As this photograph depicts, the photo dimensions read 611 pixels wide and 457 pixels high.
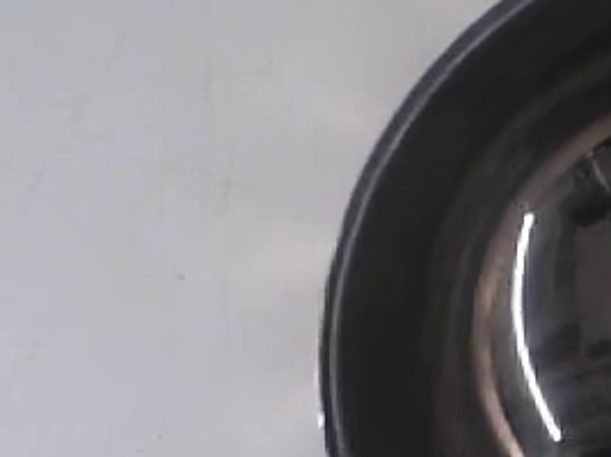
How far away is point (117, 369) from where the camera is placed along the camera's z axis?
8.40 inches

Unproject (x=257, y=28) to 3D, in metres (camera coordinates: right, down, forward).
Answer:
(-0.009, -0.037, 0.211)

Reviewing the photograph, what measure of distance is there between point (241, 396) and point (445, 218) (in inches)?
2.76

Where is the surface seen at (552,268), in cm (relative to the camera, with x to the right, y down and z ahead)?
(3.7, 0.6, 16.5)

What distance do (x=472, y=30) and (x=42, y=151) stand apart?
94 mm

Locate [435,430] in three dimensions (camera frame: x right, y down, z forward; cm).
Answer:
(1.9, 2.9, 16.2)

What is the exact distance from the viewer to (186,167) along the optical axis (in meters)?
0.212

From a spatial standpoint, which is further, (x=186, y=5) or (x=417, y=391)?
(x=186, y=5)

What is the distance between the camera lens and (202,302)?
21.3 centimetres

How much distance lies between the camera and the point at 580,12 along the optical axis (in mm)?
152

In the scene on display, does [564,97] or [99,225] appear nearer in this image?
[564,97]

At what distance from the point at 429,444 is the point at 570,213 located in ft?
0.132

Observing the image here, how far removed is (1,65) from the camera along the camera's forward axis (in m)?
0.213

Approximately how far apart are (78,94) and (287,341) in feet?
0.193

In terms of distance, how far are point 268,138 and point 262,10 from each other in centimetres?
2.3

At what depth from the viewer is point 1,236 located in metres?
0.213

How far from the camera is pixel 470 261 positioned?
0.164 meters

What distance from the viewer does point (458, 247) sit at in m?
0.162

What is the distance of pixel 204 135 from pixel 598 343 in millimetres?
85

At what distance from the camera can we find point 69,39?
0.212 meters
